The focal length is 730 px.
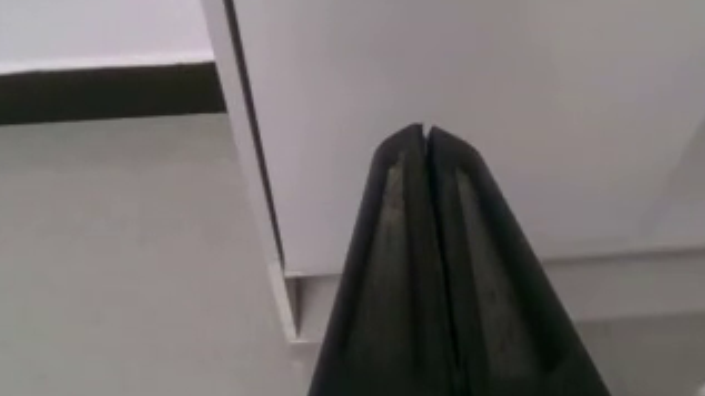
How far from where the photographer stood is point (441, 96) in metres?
0.309

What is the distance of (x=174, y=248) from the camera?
55.7cm

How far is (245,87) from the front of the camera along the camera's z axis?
0.293 meters

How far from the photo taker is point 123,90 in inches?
23.31

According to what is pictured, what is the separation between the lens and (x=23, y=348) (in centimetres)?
52.0

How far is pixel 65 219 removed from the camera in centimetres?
57.0

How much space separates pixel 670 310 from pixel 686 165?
0.131m

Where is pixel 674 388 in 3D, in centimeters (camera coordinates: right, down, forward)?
(22.2, 13.2, 50.0)

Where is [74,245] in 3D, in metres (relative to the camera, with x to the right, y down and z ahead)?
(-0.214, 0.036, 0.559)

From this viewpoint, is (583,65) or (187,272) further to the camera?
(187,272)

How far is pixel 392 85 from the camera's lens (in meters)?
0.300

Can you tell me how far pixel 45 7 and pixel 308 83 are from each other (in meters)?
0.328

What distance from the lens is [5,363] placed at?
515 mm

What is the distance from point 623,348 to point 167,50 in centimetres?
40.8

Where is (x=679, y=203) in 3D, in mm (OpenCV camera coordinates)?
(197, 3, 436)

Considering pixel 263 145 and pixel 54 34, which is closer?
pixel 263 145

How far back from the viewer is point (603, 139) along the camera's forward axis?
0.343 m

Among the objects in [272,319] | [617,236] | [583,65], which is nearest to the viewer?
[583,65]

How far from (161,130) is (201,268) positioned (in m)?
0.133

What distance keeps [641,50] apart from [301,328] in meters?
0.302

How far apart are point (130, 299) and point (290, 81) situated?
0.307 metres

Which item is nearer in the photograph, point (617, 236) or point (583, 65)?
point (583, 65)

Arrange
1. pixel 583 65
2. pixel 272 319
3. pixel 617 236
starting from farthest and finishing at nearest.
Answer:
pixel 272 319 → pixel 617 236 → pixel 583 65
